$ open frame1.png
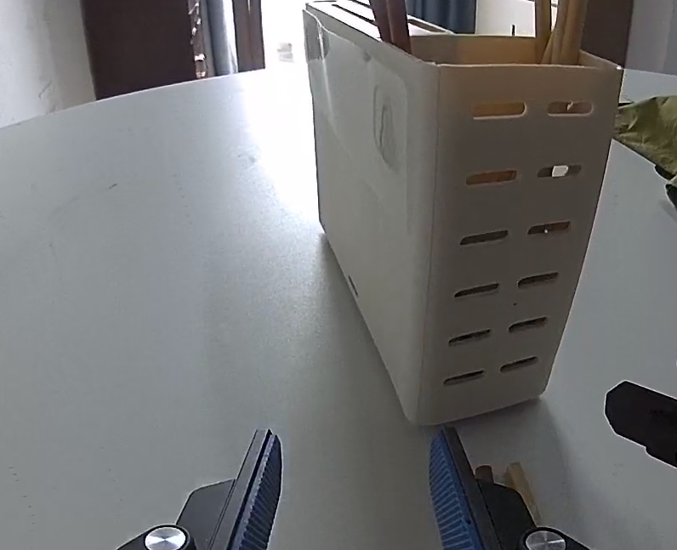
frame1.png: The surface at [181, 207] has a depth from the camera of 418 mm.
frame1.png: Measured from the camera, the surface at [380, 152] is 196 mm away.
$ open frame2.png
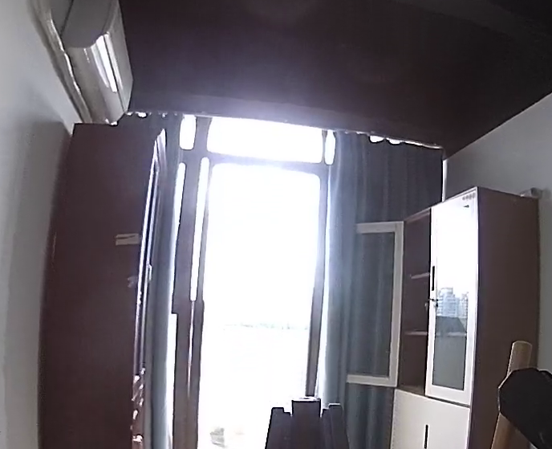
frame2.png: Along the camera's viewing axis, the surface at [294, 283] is 3400 mm out.
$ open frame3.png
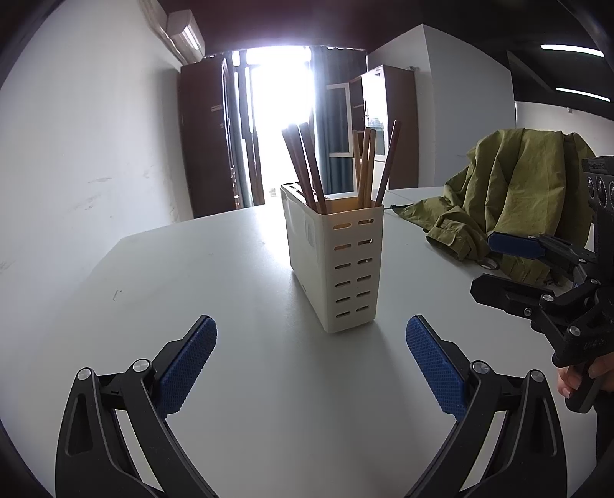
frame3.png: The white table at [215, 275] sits 452 mm from the camera.
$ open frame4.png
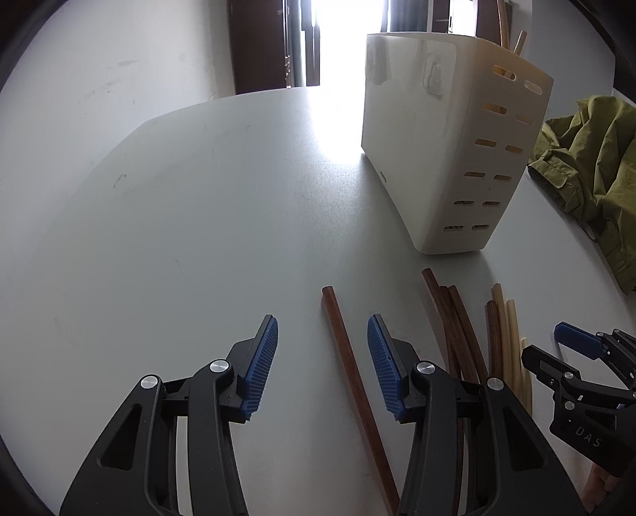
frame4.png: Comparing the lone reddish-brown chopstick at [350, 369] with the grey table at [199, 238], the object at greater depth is the grey table.
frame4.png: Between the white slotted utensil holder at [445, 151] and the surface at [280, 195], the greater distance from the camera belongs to the surface at [280, 195].
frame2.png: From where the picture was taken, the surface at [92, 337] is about 2047 mm away.
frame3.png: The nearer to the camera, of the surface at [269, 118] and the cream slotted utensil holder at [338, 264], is the cream slotted utensil holder at [338, 264].
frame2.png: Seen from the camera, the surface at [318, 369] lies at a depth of 3114 mm.
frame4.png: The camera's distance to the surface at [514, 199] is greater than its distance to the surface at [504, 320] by 108 mm.
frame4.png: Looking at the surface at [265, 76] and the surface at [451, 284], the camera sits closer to the surface at [451, 284].
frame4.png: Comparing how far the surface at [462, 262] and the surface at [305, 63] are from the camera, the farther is the surface at [305, 63].
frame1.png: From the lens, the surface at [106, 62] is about 1942 mm away.
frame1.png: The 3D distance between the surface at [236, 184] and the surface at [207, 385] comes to 230 mm.
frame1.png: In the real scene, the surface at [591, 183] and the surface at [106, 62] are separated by 2251 mm, point to point.
